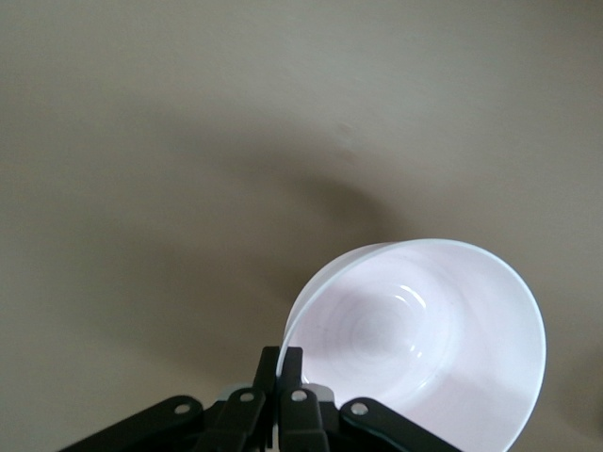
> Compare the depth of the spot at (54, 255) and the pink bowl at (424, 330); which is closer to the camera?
The pink bowl at (424, 330)
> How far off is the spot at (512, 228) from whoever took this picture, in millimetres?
~317 mm
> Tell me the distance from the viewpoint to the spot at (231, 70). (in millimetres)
~295 mm
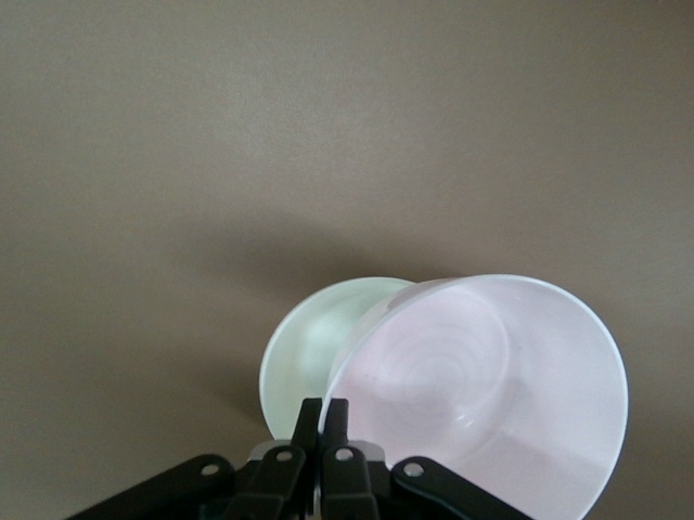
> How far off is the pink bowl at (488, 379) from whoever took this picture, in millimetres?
~208 mm
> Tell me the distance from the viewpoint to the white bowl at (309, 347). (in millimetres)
~235 mm
